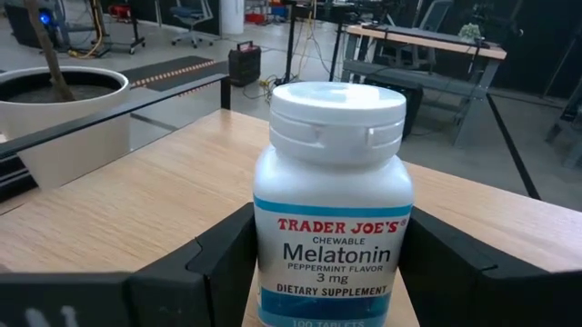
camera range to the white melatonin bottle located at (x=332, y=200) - 0.08 m.
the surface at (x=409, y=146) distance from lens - 2.50 m.
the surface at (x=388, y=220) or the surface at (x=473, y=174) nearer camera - The surface at (x=388, y=220).
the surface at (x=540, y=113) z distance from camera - 3.75 m.
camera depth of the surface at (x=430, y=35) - 2.47 m.
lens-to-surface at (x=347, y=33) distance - 2.63 m.
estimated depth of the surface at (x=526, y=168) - 2.39 m.
